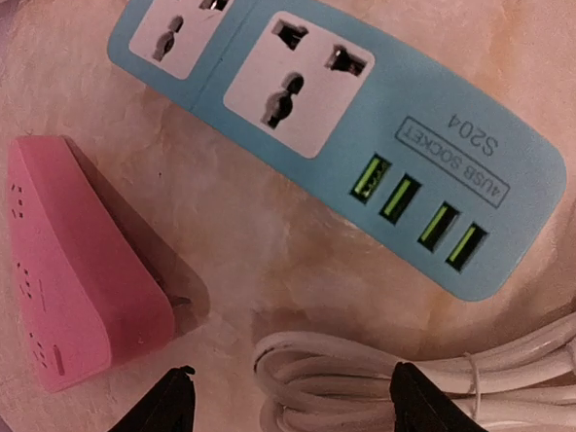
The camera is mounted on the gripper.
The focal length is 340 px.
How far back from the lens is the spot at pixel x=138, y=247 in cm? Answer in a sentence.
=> It's roughly 15cm from the lens.
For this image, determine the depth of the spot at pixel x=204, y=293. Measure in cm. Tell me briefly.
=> About 14cm from the camera.
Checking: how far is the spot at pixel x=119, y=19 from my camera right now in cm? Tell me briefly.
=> Looks like 11cm.
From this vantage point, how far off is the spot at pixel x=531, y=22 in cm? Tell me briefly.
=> 9cm, roughly.
